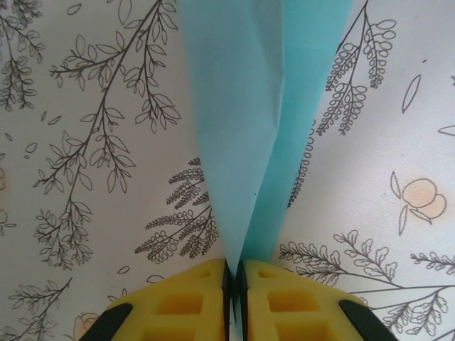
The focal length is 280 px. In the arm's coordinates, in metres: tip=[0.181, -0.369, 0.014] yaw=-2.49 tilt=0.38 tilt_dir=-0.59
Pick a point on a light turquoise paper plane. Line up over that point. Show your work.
Light turquoise paper plane: pixel (259, 55)
Where the gripper would land: (235, 272)
Error right in the image ~ 0.009 m
Error up in the image ~ 0.070 m
Image right, in the arm's axes = (cos(yaw), sin(yaw)) = (cos(-2.49), sin(-2.49)) = (-0.795, -0.606)
Image up, in the arm's axes = (-sin(yaw), cos(yaw)) = (0.606, -0.795)
Move = error right * image right + error up * image up = 0.009 * (-0.795, -0.606) + 0.070 * (0.606, -0.795) = (0.035, -0.061) m
New position = tip + move = (0.181, -0.369) + (0.035, -0.061) = (0.216, -0.430) m
Length of the move = sqrt(0.035**2 + (-0.061)**2) = 0.070 m
Lined up before moving (within 0.02 m)? 0.070 >= 0.02, so no
